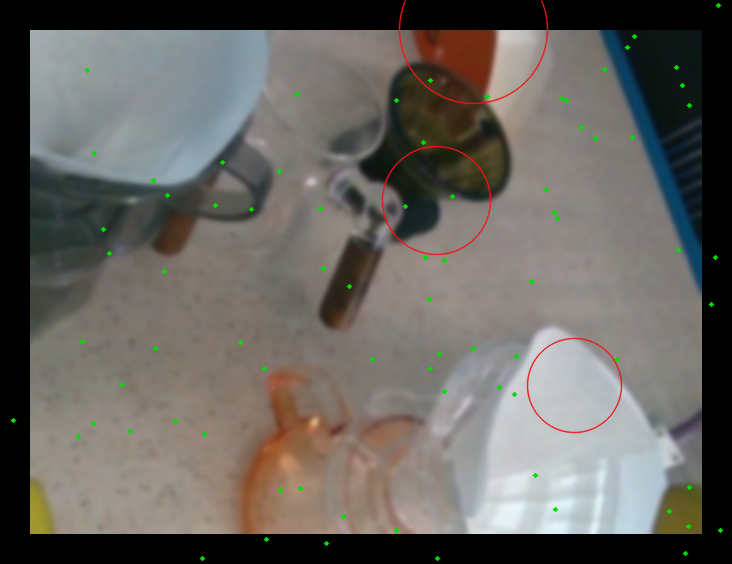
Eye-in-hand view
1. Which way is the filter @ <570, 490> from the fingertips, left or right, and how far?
right: 7.9 centimetres
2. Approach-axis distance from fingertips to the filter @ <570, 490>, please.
9.5 centimetres
